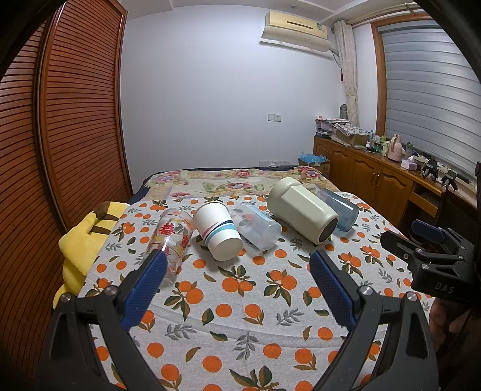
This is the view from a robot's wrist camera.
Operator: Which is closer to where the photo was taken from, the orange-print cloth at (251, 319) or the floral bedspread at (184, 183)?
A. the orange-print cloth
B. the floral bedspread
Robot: A. the orange-print cloth
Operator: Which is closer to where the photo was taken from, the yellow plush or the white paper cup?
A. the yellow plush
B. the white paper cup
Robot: B. the white paper cup
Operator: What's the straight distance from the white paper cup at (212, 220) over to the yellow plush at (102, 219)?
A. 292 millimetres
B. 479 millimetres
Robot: B. 479 millimetres
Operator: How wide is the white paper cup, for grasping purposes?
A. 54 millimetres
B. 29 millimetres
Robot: A. 54 millimetres
